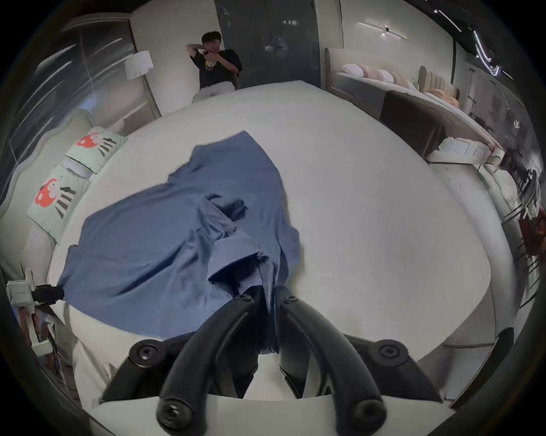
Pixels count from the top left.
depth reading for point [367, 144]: 31.5 centimeters
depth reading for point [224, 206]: 21.1 centimeters
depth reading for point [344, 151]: 29.9 centimeters
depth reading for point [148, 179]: 33.0 centimeters
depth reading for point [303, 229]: 20.8 centimeters
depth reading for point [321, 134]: 34.6 centimeters
